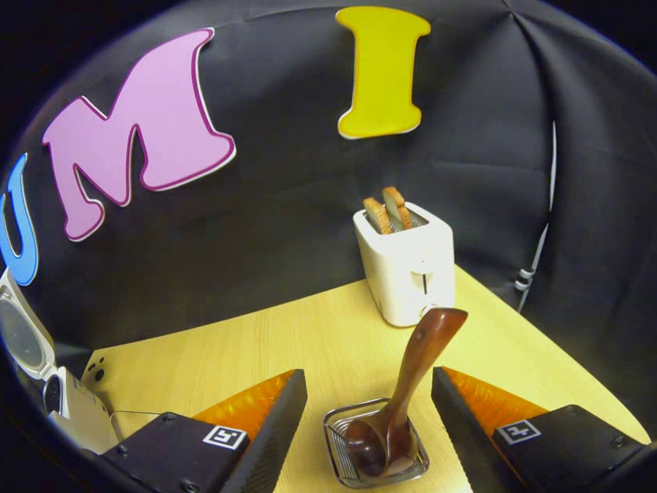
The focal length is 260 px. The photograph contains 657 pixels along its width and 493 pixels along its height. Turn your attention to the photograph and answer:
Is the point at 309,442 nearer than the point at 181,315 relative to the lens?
Yes

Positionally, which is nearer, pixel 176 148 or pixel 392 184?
pixel 176 148

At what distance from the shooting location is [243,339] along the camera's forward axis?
17.88 inches

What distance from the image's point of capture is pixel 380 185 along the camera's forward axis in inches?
17.86

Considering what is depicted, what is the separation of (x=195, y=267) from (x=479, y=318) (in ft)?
1.679

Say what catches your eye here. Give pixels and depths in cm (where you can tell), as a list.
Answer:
- white toaster [409, 264]: 32.4 cm
- pale wood table [230, 353]: 42.1 cm
- spoon [404, 385]: 14.9 cm
- wire holder [337, 436]

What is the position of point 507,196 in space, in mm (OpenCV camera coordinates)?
(375, -133, 433)

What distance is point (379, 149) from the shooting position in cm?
40.6

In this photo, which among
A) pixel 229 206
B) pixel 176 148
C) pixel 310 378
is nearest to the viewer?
pixel 176 148

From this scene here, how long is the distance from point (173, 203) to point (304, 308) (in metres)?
0.340

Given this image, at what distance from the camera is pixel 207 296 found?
47.5 centimetres

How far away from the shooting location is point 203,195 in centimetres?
35.5

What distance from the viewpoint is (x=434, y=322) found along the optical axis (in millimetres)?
147

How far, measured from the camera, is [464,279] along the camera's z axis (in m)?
0.453

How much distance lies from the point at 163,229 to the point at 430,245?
0.415 meters

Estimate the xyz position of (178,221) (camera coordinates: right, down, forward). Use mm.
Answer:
(-246, -51, 362)

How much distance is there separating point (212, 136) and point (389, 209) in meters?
0.316

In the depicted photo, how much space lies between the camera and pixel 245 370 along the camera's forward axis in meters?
0.374
